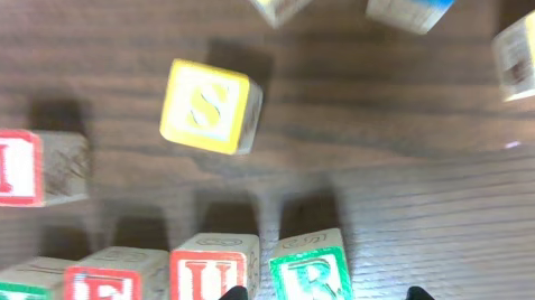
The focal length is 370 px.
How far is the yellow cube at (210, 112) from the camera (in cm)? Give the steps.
Real span ≈ 3.1 cm
Edges: (203, 148), (220, 69)
Span in pixels = √((220 - 203)² + (148 - 69)²) = 81 px
Distance from the camera = focal length · real span / span in pixels = 370 · 3.1 / 81 = 14.2 cm
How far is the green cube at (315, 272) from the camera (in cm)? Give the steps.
Real span ≈ 3.0 cm
Edges: (273, 281), (347, 266)
Span in pixels = √((347 - 273)² + (281 - 266)²) = 76 px
Distance from the camera = focal length · real span / span in pixels = 370 · 3.0 / 76 = 14.6 cm
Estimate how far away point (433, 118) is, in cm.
16.9
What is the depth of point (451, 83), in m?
0.167
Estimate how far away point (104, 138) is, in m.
0.172
